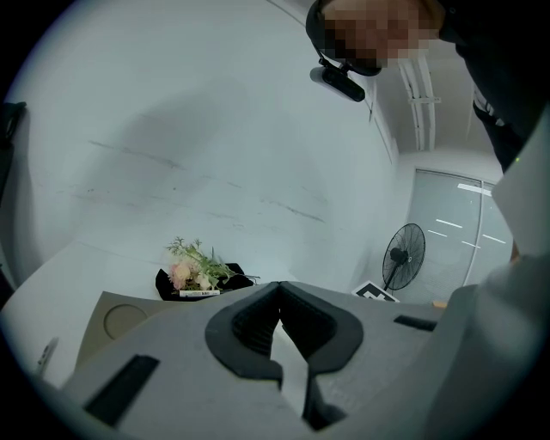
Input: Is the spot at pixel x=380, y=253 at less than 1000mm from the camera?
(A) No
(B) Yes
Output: A
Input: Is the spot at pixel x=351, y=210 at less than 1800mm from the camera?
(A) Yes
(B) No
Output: A
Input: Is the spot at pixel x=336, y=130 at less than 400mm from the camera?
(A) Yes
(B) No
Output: B
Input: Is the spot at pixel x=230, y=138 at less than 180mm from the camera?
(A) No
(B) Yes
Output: A
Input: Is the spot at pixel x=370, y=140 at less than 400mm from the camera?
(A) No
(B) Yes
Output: A
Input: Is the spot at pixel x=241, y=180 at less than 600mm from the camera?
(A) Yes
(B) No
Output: A
